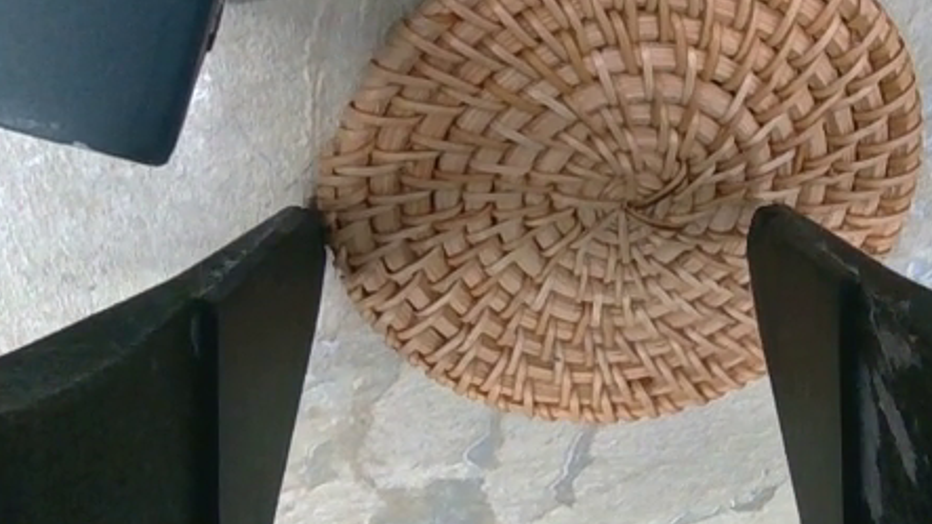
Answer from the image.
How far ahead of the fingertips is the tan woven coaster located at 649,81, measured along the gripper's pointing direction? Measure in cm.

1.1 cm more.

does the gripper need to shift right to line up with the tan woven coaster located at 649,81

yes

